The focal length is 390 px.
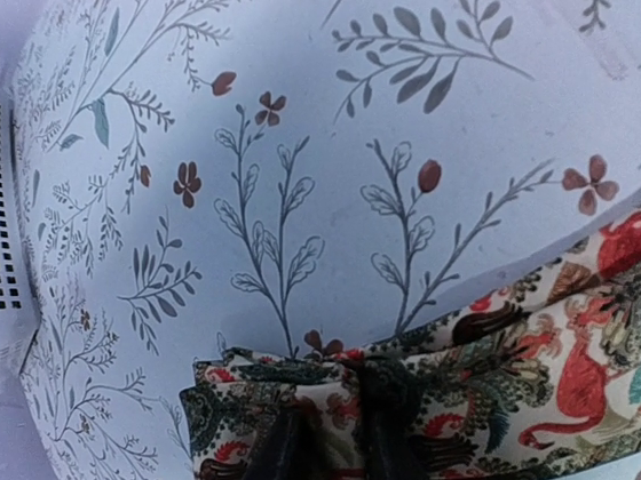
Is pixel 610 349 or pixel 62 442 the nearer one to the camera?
pixel 610 349

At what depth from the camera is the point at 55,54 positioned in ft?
0.781

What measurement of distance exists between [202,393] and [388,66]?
105 mm

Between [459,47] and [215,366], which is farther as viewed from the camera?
[215,366]

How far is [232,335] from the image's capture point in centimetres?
13.0

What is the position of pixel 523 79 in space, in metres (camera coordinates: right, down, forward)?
(0.047, -0.037, 0.077)

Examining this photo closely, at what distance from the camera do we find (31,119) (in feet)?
0.873

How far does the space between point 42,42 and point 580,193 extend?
407 mm

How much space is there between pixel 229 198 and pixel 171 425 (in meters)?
0.111

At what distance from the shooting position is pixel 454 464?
0.078m

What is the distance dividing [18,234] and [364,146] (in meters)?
0.318

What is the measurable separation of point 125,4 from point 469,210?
21.2cm

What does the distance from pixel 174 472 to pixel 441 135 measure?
18.7 centimetres

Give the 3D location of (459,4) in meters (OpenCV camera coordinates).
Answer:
(0.035, -0.060, 0.083)

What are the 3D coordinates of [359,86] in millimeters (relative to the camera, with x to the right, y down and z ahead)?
(11, -42, 100)

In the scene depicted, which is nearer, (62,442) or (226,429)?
(226,429)

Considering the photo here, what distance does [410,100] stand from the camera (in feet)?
0.303

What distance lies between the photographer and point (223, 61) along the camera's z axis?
12.8 centimetres

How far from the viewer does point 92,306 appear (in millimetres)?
193

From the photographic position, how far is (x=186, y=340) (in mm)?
144

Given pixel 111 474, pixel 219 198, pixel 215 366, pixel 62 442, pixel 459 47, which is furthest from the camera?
pixel 62 442

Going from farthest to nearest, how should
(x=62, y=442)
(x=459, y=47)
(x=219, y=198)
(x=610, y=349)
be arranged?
(x=62, y=442) → (x=219, y=198) → (x=459, y=47) → (x=610, y=349)

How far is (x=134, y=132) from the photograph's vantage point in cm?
16.1
